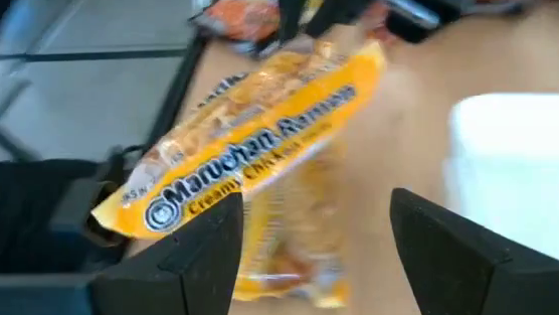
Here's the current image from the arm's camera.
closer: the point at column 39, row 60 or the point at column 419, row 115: The point at column 419, row 115
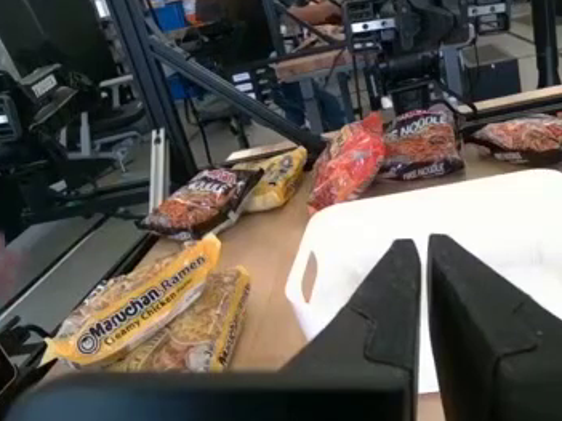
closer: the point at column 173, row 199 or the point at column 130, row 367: The point at column 130, row 367
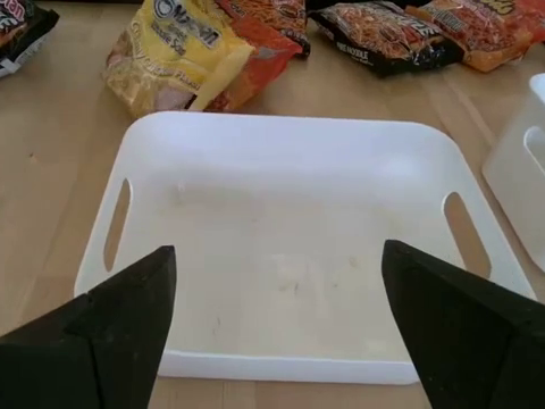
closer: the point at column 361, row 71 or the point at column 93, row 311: The point at column 93, row 311
